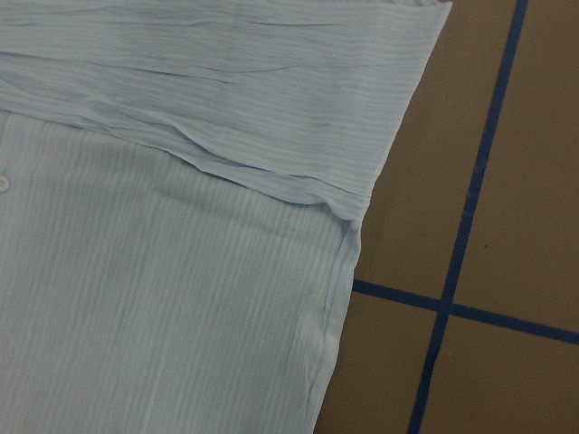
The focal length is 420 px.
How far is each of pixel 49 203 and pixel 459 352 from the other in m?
0.35

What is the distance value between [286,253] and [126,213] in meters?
0.13

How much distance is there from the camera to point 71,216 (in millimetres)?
322

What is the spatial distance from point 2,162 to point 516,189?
408 mm

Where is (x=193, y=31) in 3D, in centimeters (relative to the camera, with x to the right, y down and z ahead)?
(-7.7, -14.5, 32.9)

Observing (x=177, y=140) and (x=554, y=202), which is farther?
(x=554, y=202)

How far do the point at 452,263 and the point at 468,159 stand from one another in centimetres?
8.7

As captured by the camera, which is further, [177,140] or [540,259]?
[540,259]

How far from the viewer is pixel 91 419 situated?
0.32 metres

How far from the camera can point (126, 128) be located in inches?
12.75

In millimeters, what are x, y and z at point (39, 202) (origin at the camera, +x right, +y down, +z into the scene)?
(-193, -10, 320)

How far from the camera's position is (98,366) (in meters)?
0.32

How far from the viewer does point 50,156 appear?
0.32 metres

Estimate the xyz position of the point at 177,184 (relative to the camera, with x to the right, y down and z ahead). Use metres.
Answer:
(-0.088, -0.024, 0.325)

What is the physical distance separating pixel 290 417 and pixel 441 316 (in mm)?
146

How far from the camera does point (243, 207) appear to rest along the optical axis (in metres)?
0.33

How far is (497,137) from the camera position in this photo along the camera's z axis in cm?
34.6

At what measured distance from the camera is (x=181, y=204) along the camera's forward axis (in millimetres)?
326

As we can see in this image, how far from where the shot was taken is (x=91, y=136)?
32.2 cm

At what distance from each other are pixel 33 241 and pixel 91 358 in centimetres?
10.1

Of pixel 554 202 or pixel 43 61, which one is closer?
pixel 43 61
